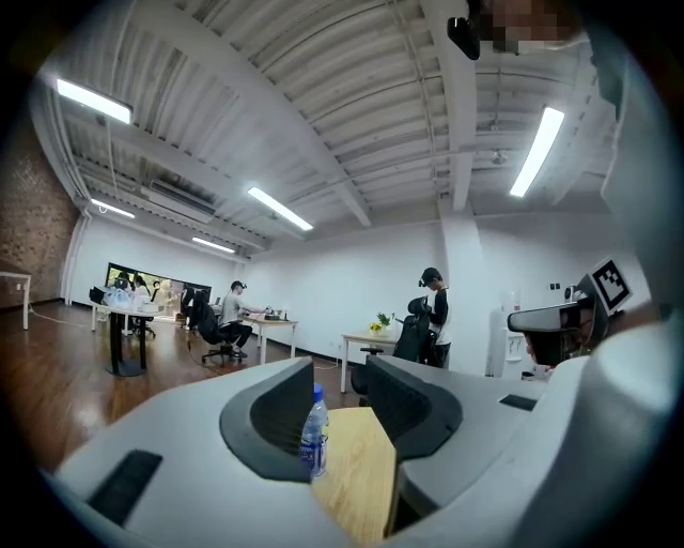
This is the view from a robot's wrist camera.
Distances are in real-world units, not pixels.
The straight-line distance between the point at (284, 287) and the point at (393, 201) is 307 cm.
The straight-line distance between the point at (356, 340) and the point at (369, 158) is 228 cm.
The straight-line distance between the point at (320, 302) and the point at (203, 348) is 248 cm.
